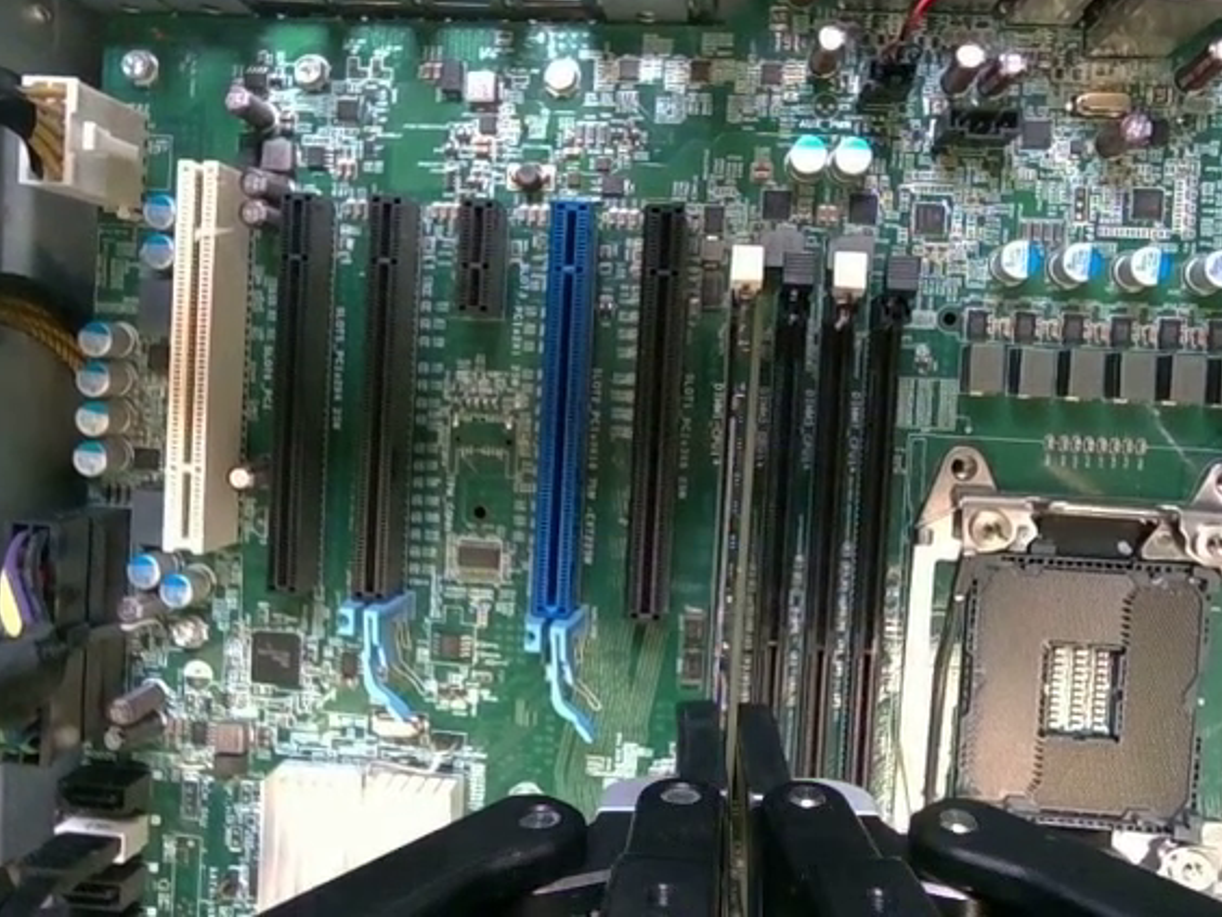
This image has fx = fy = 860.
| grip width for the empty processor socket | 49 mm. |
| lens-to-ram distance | 190 mm. |
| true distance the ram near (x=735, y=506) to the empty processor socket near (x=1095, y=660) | 85 mm. |
